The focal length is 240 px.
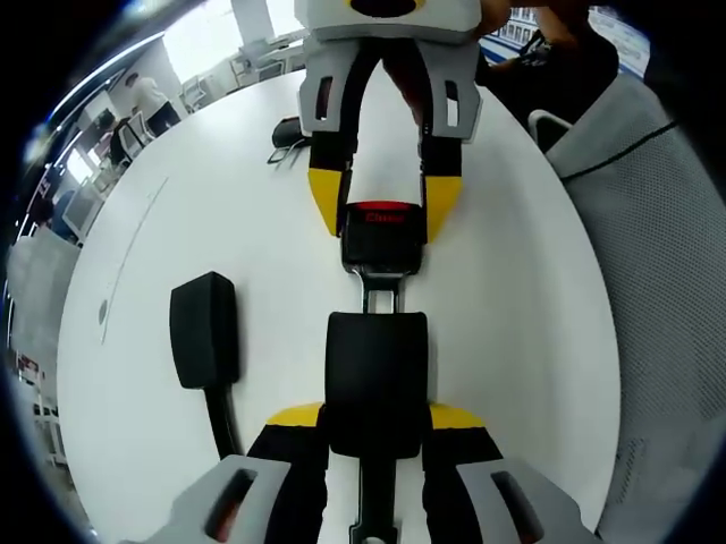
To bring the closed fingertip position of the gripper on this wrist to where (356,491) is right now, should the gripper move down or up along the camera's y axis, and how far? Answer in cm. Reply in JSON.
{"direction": "down", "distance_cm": 5.6}

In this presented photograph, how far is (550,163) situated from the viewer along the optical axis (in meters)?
0.206

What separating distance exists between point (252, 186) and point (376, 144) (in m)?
0.129

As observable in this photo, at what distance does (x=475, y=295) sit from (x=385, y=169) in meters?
0.130

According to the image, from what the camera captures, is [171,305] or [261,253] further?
[261,253]

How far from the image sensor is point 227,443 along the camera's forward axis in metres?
0.109

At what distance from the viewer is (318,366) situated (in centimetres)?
13.2

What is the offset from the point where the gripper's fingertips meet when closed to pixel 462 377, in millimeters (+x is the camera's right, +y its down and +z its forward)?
(47, -9, 7)

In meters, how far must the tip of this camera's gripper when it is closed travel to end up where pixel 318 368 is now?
0.041

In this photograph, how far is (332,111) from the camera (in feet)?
0.344

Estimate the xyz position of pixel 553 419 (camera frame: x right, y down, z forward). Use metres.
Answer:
(0.114, 0.082, 0.103)

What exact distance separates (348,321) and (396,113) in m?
0.261

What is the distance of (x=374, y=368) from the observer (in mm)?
102

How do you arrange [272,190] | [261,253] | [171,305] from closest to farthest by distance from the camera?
[171,305], [261,253], [272,190]

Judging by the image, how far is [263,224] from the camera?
0.585ft

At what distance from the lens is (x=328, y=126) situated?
0.110 m

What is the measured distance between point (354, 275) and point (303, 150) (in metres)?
0.164

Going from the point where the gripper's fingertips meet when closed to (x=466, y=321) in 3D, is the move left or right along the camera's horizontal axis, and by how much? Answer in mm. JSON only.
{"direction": "right", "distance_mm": 52}

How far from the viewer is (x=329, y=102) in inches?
4.02

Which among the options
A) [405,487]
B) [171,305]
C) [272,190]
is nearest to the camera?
[405,487]

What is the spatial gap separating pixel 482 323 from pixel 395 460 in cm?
9.2

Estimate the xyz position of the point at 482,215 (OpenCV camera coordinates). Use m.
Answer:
(0.083, -0.056, 0.163)

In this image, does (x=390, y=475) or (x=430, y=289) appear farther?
(x=430, y=289)

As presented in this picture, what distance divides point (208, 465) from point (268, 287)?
0.473ft

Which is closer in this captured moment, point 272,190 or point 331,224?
point 331,224

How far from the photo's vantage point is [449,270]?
14.8cm

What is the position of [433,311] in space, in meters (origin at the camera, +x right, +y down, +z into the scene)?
(0.036, 0.013, 0.139)
